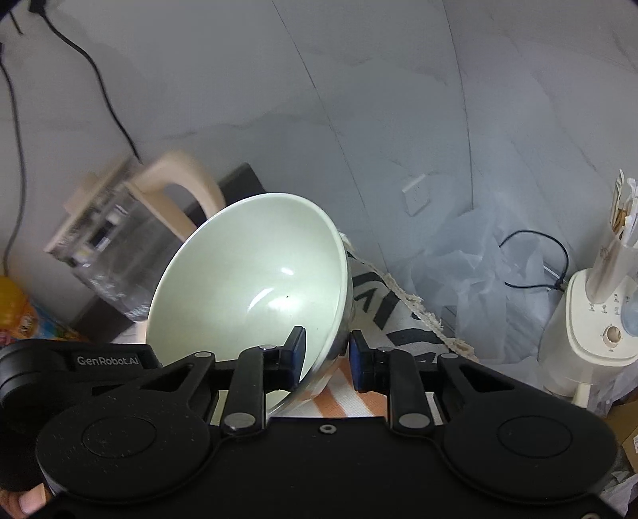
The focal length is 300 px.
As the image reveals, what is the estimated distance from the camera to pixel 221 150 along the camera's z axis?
40.9 centimetres

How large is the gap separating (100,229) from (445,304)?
720mm

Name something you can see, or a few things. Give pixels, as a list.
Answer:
- white appliance [594,319]

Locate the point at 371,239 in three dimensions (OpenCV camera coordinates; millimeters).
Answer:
(104, -55, 700)

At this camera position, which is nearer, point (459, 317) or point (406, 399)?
point (406, 399)

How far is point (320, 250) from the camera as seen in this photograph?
176mm

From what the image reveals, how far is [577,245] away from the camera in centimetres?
56.2

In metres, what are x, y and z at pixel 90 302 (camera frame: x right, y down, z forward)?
(-0.414, 0.069, 0.394)

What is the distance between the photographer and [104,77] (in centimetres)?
25.0

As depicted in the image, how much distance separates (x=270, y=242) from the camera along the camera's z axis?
19.4cm

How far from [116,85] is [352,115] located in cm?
39.9

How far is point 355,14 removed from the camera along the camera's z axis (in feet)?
1.232

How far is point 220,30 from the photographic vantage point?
0.984 ft

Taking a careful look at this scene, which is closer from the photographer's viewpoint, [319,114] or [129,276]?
[129,276]

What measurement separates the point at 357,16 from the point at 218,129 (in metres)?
0.311

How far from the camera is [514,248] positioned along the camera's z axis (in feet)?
2.323

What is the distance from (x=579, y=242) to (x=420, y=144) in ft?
1.587

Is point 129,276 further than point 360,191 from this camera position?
No
